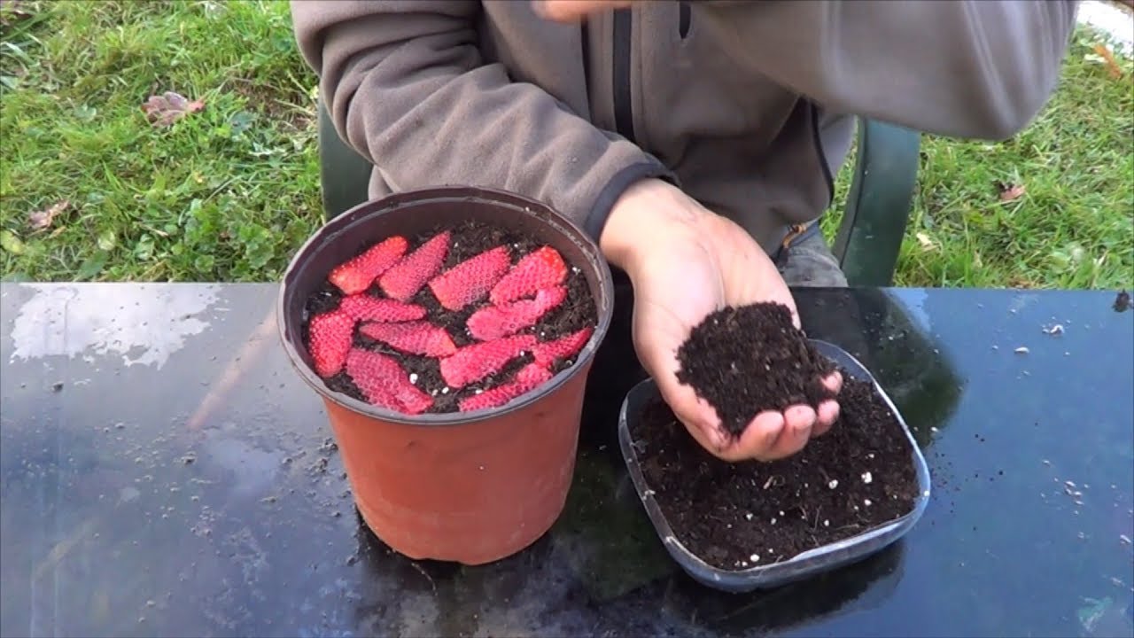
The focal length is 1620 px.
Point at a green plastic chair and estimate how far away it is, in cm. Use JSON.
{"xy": [858, 213], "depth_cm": 130.8}
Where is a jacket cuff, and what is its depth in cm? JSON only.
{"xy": [618, 190], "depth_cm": 106.9}
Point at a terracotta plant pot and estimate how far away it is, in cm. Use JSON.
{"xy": [457, 449], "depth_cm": 89.8}
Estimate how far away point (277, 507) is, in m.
1.028
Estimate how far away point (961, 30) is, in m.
0.886
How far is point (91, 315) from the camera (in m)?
1.128
